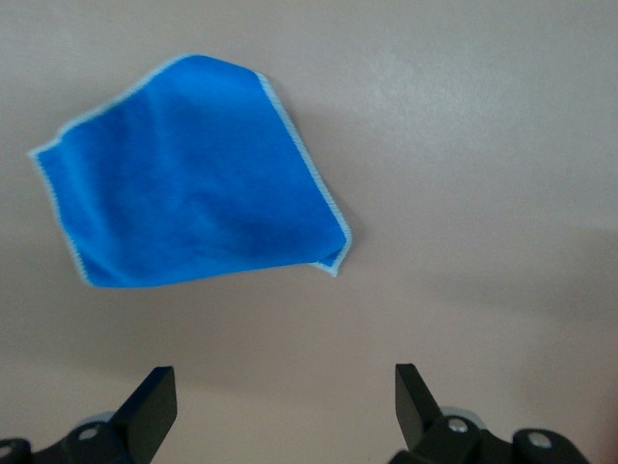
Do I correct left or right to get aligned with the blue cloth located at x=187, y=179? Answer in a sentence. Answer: Horizontally, the blue cloth located at x=187, y=179 is offset from the gripper to the left.
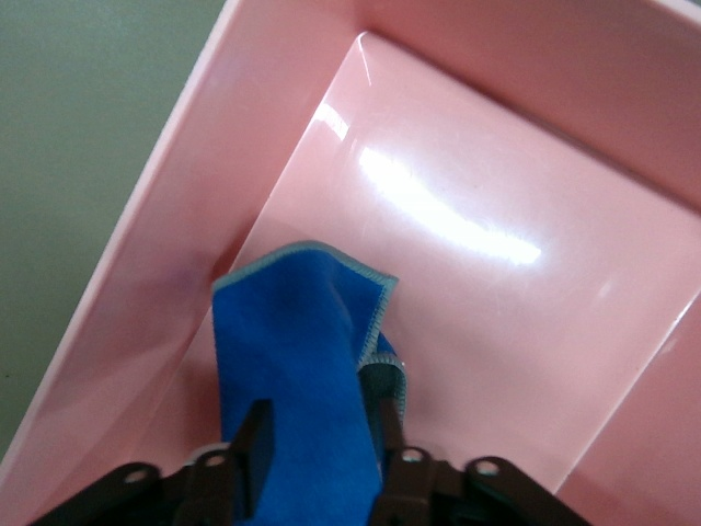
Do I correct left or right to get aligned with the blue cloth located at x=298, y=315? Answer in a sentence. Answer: Horizontally, the blue cloth located at x=298, y=315 is offset from the gripper to the left.
